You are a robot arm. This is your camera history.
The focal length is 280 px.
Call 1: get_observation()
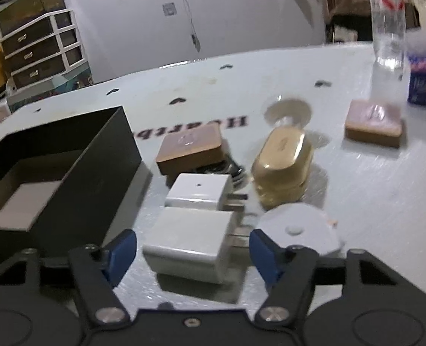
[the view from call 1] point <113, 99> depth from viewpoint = 523 mm
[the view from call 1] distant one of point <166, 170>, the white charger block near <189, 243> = point <166, 170>
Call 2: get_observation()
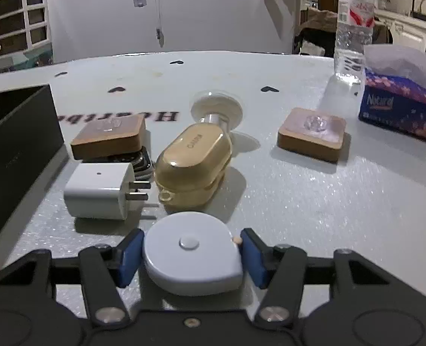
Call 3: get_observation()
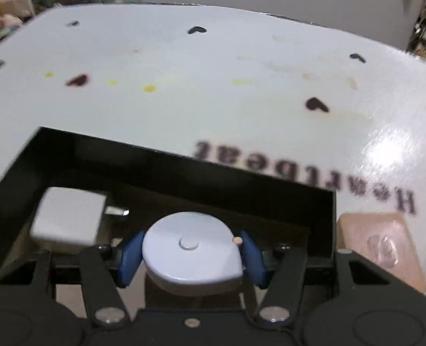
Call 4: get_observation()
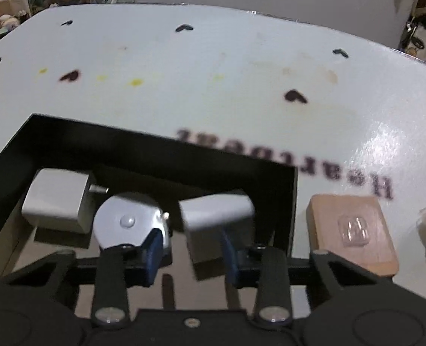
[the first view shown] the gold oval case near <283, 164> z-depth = 194 mm
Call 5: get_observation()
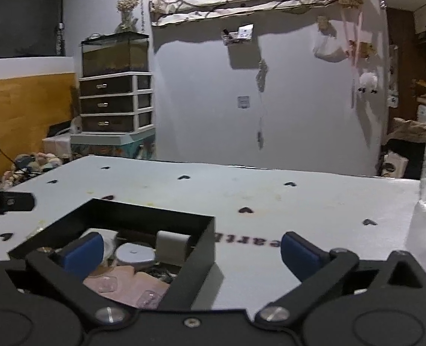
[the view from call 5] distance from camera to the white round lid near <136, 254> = 347 mm
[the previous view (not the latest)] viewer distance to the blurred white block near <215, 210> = 163 mm
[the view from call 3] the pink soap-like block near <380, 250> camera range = 166 mm
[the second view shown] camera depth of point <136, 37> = 1083 mm
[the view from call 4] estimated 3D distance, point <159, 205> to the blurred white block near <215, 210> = 56 mm
